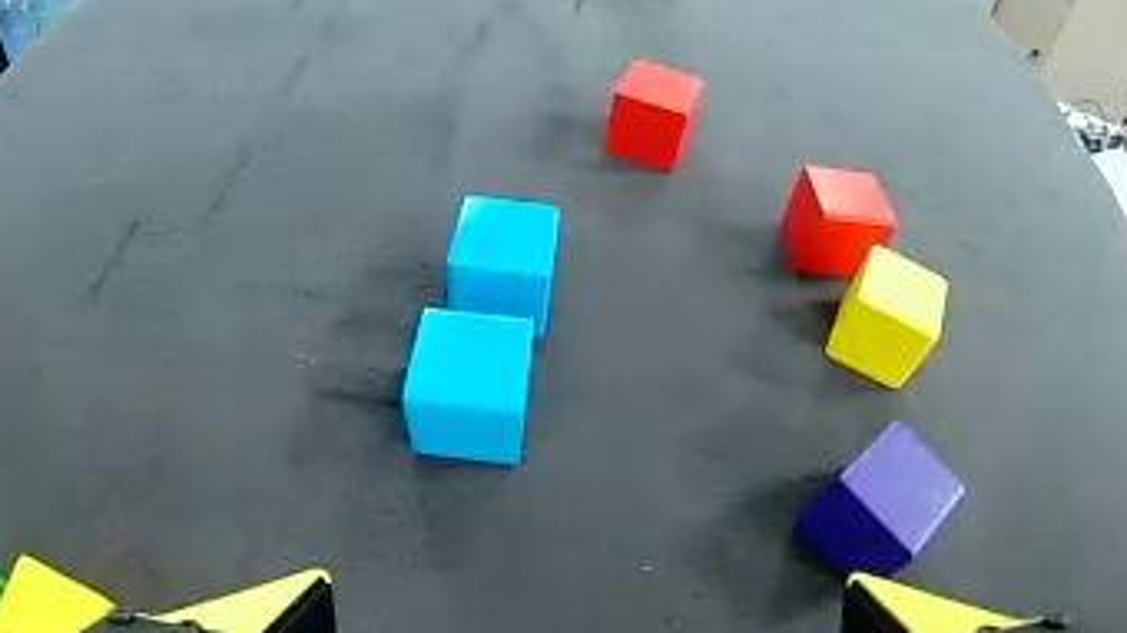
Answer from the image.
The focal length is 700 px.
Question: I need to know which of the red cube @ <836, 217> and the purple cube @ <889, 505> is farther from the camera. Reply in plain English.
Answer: The red cube is further away.

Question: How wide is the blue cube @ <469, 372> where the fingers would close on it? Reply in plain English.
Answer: Around 0.031m, I'd say.

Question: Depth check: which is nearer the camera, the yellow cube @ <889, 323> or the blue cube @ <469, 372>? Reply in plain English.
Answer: Closer: the blue cube

